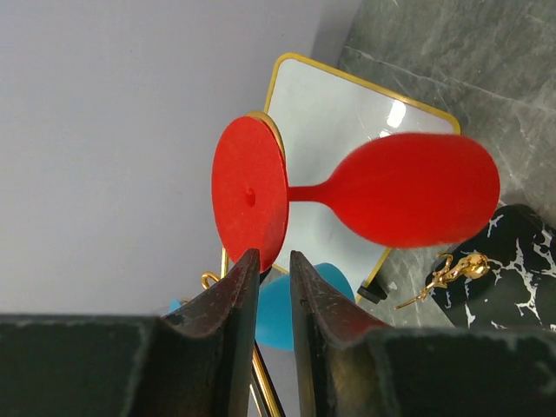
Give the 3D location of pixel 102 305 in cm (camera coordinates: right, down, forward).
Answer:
(-33.0, 17.8, 63.6)

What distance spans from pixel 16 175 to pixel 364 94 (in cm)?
41.5

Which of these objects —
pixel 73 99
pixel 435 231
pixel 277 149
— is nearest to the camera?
pixel 277 149

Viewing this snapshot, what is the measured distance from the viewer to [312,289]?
97mm

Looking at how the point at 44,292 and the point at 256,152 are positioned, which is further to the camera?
the point at 44,292

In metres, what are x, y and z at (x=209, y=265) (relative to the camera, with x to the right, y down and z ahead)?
(-0.141, 0.114, 0.712)

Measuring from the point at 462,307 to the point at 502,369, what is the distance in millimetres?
369

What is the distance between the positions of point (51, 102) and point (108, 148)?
3.29 inches

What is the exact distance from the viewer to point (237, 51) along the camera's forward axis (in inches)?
16.60

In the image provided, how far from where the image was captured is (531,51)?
0.956 ft

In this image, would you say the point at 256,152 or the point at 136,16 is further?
the point at 136,16

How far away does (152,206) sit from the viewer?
532 millimetres

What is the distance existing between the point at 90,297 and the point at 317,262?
419 mm

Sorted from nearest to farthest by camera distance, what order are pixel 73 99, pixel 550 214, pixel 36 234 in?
pixel 550 214 → pixel 73 99 → pixel 36 234

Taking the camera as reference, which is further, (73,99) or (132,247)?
(132,247)

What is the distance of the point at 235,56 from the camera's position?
16.73 inches

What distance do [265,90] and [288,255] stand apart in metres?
0.240

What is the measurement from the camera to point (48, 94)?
1.180 feet

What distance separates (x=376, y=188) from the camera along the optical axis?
0.163m

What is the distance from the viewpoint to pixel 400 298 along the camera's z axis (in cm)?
44.9

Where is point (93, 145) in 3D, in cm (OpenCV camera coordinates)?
(-22.9, -8.1, 42.1)

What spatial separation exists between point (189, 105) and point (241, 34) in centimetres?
11.0

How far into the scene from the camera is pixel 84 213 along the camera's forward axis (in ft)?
1.586
